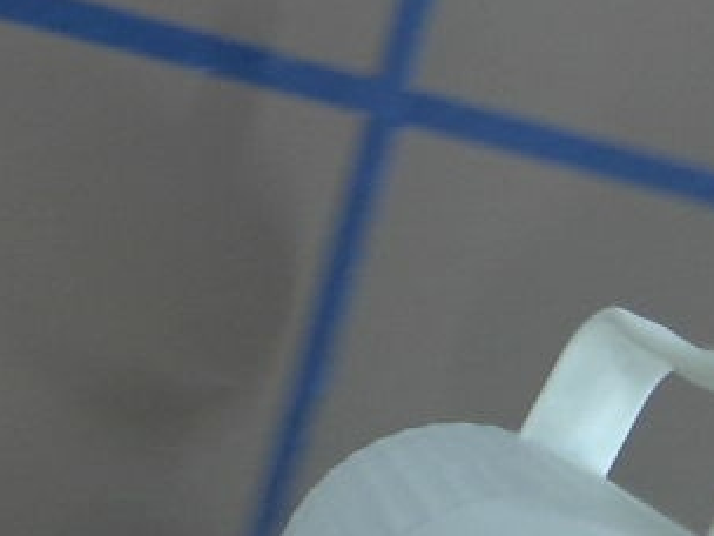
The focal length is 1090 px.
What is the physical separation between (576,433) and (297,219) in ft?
0.339

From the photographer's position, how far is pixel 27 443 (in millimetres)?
273

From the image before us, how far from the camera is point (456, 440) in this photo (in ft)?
0.632

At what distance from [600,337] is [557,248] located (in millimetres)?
93

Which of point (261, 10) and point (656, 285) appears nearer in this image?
point (261, 10)

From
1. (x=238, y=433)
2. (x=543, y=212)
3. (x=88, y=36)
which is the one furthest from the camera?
(x=543, y=212)

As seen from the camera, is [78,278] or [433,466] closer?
[433,466]

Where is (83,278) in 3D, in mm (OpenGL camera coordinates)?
(-69, -3, -272)

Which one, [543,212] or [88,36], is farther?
[543,212]

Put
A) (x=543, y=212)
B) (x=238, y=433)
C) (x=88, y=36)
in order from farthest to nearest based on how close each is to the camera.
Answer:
(x=543, y=212)
(x=238, y=433)
(x=88, y=36)

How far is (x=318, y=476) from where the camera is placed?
302 millimetres

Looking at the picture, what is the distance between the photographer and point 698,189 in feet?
1.085

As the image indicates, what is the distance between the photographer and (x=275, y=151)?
11.25 inches

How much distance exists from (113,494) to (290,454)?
0.159ft

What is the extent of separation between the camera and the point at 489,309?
31.3 cm

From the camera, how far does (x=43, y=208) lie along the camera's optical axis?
267mm

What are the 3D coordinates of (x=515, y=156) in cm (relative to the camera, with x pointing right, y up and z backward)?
(4.3, 3.1, -30.9)

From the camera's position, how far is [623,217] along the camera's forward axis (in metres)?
0.324

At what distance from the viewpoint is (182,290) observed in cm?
28.2

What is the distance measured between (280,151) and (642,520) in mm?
151

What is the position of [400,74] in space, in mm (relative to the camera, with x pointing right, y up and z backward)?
(11, 52, -294)

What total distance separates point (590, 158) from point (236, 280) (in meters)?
0.107

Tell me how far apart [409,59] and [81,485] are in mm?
142
